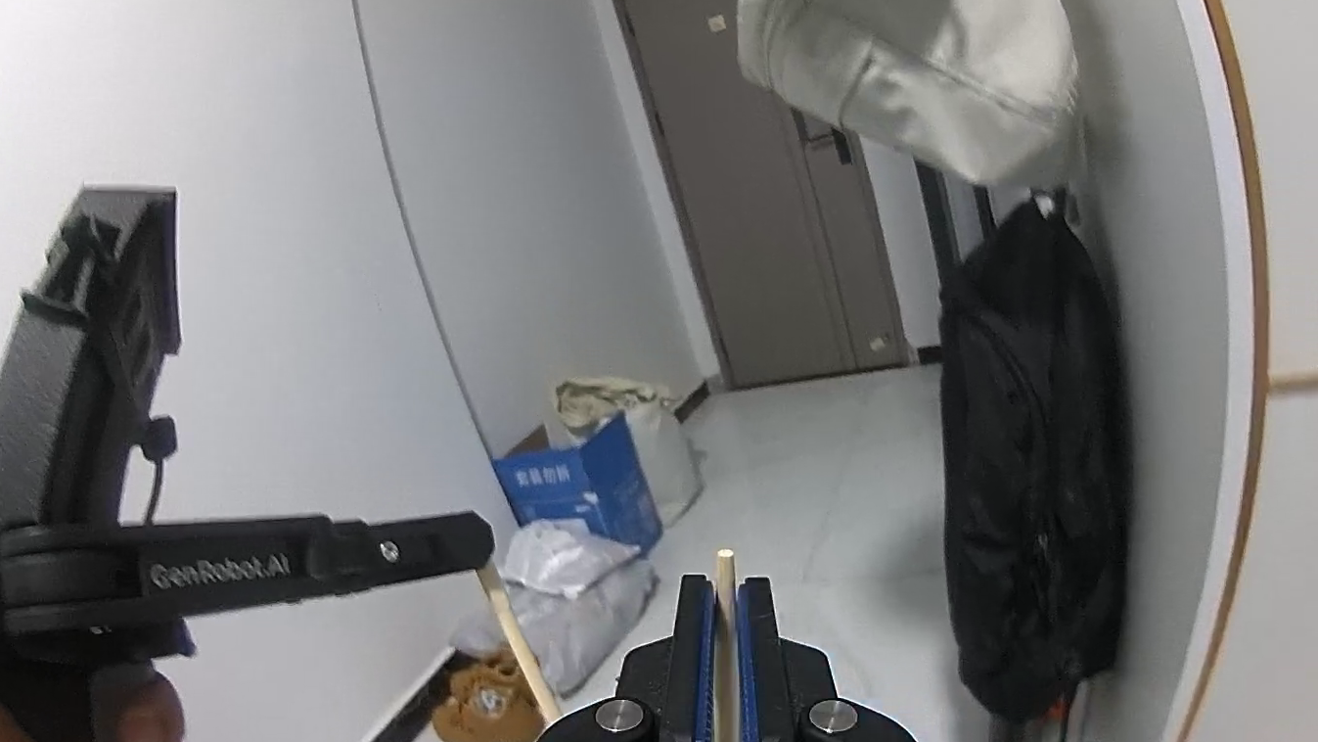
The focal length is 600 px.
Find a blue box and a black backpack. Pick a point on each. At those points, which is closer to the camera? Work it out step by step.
Blue box: pixel (593, 481), depth ≈ 143.0 cm
Black backpack: pixel (1028, 388), depth ≈ 37.9 cm
Comparison: 37.9 < 143.0
Answer: black backpack
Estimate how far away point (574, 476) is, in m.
1.424
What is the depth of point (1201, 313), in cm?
22.5
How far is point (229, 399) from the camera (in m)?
0.834
